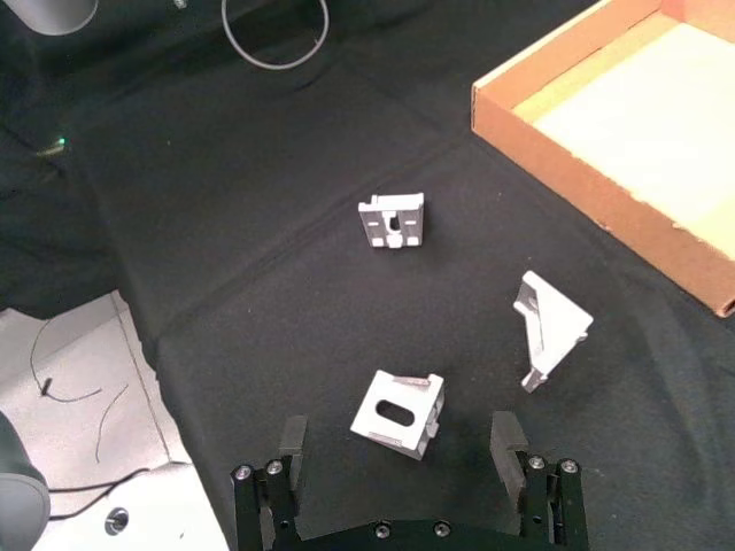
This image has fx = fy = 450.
The actual distance between the point at column 494, row 403 and the point at column 396, row 74 is close to 27.8 centimetres.
Between the point at column 223, row 364 and the point at column 455, row 133, the one more in the foreground is the point at column 223, row 364.
As far as I can tell, the point at column 494, row 403 is 23.9 centimetres from the camera.
The 3D distance between the point at column 363, row 359 and the point at column 455, row 133 comes to 18.4 centimetres.
